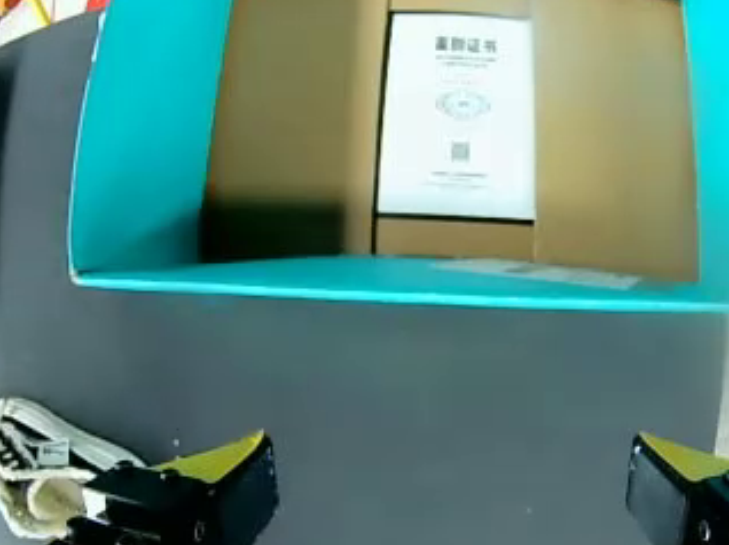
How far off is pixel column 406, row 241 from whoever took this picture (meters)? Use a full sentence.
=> In camera coordinates, pixel column 406, row 241 has a depth of 0.35m.
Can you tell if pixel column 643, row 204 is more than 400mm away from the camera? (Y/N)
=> N
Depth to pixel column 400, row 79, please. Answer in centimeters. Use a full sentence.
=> Relative to the camera, pixel column 400, row 79 sits at a depth of 35cm.
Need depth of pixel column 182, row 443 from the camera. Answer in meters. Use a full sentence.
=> In this image, the depth of pixel column 182, row 443 is roughly 0.39m.
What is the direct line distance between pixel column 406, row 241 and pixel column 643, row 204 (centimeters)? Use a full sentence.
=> In the real scene, pixel column 406, row 241 and pixel column 643, row 204 are separated by 18cm, point to point.
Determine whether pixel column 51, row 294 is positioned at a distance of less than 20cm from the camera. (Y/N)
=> N
